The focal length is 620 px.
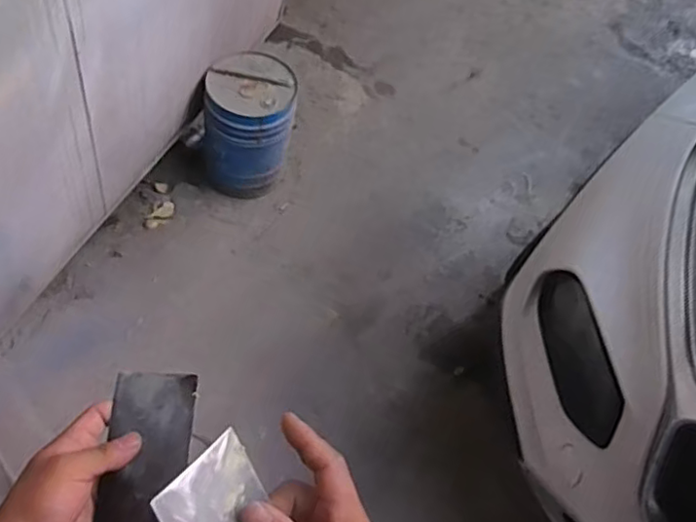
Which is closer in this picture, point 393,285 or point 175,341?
point 175,341

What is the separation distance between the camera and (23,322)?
1.49 m

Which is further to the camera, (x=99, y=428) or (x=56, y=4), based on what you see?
(x=56, y=4)

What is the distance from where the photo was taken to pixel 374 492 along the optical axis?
65.47 inches

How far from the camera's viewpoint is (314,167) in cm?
214.9

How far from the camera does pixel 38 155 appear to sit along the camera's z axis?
1202mm

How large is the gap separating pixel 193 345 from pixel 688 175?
1161 millimetres

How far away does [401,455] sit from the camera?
5.456ft

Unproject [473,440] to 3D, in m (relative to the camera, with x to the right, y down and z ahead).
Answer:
(0.291, 0.443, 1.584)

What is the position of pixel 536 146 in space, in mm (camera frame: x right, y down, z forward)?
(639, -397, 2401)

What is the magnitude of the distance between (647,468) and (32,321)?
1.37m

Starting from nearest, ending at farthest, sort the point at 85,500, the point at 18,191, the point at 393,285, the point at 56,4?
the point at 85,500 → the point at 56,4 → the point at 18,191 → the point at 393,285

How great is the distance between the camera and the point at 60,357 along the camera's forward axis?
1449 millimetres

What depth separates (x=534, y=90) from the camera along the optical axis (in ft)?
8.49

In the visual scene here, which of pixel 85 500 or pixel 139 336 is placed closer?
pixel 85 500

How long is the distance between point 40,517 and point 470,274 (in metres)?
1.77

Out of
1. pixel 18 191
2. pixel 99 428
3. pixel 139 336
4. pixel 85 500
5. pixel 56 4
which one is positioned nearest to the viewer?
pixel 85 500

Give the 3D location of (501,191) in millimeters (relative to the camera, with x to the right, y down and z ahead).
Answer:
(492, -227, 2252)

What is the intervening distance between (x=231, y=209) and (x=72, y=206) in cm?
63.4

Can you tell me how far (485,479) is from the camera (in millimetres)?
1549

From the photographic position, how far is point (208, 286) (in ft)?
5.79

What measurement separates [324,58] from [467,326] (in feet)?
3.94

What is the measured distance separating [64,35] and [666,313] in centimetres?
113.7
